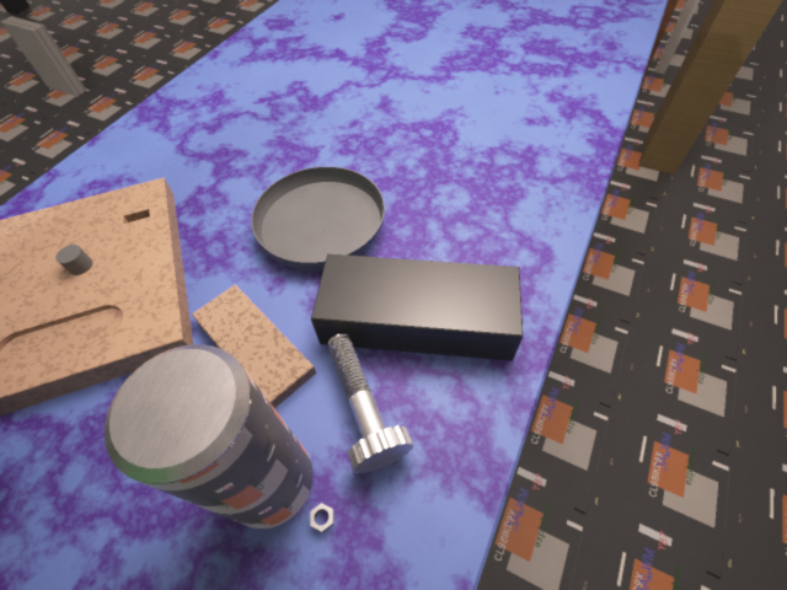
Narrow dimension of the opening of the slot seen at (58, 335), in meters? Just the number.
0.03
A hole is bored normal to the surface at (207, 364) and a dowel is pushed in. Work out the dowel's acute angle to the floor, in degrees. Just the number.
90
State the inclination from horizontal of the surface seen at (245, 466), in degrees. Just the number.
90
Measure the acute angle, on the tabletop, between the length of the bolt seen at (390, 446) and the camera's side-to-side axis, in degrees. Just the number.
68
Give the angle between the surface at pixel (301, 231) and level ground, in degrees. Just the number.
0
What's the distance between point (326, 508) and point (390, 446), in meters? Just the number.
0.06
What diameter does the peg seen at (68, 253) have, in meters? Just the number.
0.02
